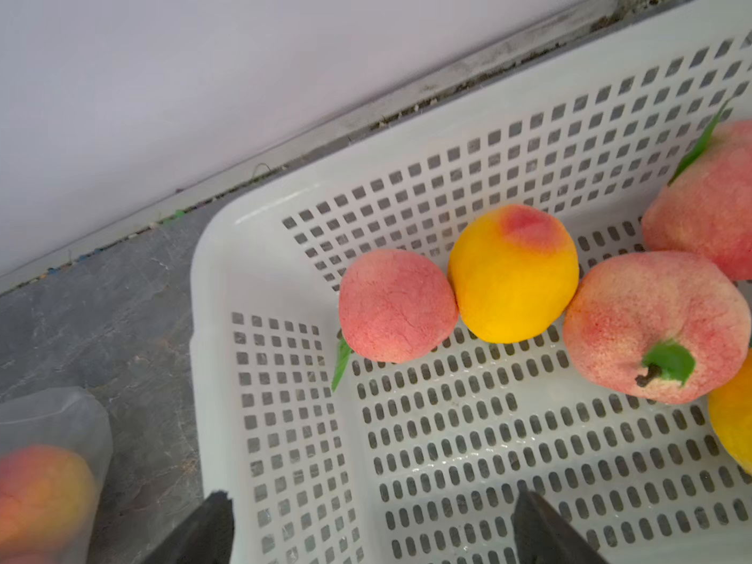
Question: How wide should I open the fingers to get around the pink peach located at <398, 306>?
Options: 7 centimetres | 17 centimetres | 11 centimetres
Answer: 7 centimetres

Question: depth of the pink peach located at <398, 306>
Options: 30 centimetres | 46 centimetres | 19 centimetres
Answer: 19 centimetres

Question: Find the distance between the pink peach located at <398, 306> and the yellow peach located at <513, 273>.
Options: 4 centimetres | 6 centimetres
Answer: 6 centimetres

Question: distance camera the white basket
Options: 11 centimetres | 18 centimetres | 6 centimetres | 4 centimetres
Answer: 18 centimetres

